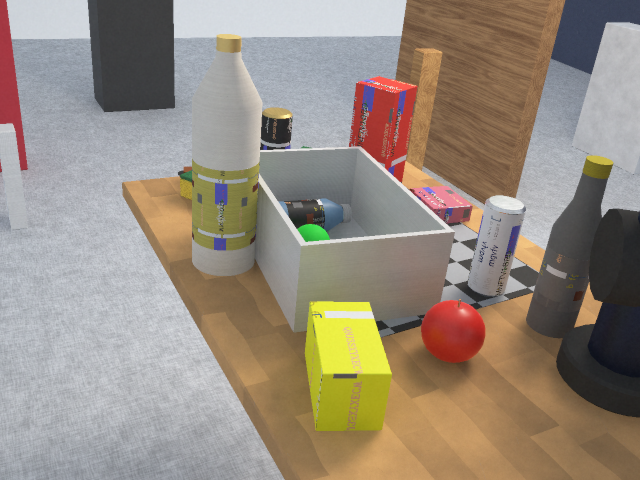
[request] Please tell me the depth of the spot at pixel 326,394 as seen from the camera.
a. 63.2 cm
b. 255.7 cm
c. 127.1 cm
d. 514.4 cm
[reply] a
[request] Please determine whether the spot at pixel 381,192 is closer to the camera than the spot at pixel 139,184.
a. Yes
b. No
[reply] a
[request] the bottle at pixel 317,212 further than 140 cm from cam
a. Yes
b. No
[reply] b
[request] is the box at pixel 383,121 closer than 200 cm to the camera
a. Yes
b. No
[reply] a
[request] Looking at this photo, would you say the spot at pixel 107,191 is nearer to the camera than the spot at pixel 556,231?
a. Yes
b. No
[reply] b
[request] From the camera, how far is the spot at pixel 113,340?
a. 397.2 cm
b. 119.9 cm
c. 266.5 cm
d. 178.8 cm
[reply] d
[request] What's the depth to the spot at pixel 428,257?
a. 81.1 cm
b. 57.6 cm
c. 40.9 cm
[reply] a
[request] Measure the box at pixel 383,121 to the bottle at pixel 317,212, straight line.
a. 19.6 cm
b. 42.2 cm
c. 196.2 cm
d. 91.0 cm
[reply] a
